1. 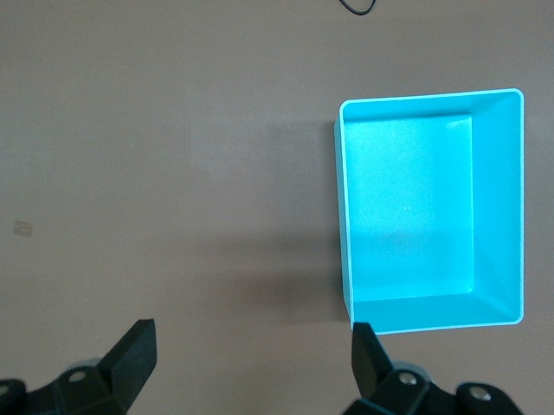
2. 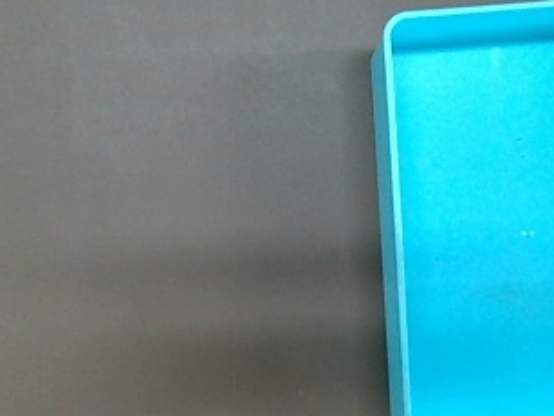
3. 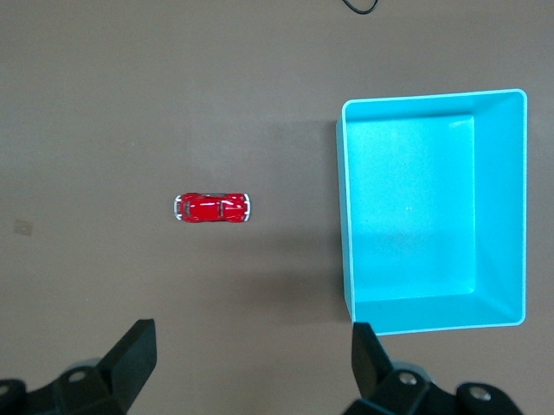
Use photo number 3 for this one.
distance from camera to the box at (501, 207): 0.485 m.
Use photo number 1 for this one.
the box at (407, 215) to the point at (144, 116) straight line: 0.454 m.
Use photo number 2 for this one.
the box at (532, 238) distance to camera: 0.551 m.
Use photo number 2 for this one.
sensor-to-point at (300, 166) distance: 0.541 m.
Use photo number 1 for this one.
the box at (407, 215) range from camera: 0.545 m.
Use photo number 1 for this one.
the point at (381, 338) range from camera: 0.565 m.
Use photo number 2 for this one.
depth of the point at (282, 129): 0.538 m.
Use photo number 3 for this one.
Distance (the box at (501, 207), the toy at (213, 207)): 0.426 m.
